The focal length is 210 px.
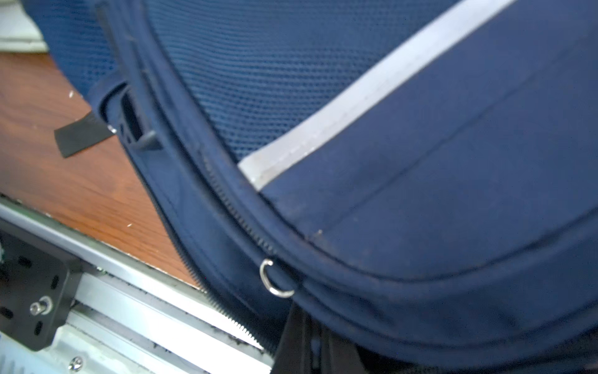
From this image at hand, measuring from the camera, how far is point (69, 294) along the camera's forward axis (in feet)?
0.633

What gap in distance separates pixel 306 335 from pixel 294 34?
0.090 metres

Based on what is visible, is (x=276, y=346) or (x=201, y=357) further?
(x=201, y=357)

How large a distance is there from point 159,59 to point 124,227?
0.198 m

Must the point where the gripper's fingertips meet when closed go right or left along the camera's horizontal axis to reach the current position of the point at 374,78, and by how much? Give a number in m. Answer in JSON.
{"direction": "right", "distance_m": 0.020}

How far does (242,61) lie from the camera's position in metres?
0.063

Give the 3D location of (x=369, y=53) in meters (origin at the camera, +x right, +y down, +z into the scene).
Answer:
(0.020, -0.035, 0.060)

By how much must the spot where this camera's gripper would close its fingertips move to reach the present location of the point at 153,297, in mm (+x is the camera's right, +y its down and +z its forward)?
(-132, 42, 91)

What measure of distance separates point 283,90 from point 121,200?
0.737 ft

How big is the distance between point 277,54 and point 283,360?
3.39 inches

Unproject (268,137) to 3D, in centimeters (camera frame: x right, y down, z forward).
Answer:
(-0.9, -1.3, 6.0)

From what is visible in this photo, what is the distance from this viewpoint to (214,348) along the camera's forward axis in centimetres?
16.7

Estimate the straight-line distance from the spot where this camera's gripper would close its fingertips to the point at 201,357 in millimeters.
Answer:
133

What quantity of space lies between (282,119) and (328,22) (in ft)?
0.104

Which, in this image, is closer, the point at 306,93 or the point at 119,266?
the point at 306,93

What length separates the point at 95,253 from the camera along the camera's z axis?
0.652 feet

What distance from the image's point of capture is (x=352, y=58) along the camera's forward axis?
60mm

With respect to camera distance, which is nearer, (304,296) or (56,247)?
(304,296)

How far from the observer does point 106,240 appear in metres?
0.201

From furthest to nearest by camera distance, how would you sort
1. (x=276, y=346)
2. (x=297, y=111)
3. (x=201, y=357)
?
(x=201, y=357), (x=276, y=346), (x=297, y=111)

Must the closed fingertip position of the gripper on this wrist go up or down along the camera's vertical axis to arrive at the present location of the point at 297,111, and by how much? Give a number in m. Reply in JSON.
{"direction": "up", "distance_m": 0.070}

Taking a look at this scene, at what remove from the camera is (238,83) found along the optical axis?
62 millimetres

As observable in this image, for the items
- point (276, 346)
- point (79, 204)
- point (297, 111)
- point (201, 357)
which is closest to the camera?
point (297, 111)

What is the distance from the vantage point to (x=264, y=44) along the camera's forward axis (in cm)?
6.4

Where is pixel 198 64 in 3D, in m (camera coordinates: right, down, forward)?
(-0.031, -0.034, 0.063)

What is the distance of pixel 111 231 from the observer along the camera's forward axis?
20.0 cm
